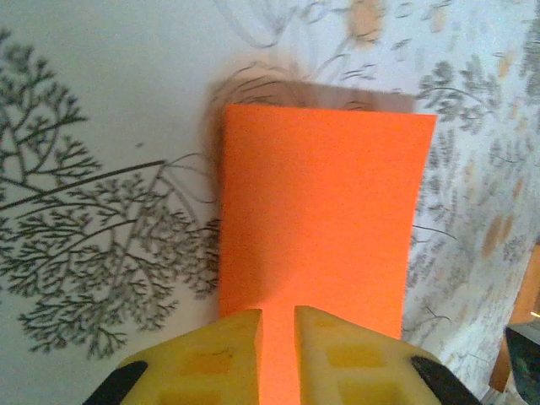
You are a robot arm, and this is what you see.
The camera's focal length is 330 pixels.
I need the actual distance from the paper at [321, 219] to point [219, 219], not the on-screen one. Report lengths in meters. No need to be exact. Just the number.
0.03
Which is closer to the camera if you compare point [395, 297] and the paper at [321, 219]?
paper at [321, 219]
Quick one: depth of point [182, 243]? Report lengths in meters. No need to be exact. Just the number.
0.08
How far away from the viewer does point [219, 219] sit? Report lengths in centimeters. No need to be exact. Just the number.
9
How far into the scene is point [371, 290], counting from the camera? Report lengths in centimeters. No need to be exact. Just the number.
12
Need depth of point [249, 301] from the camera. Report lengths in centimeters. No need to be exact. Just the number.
9
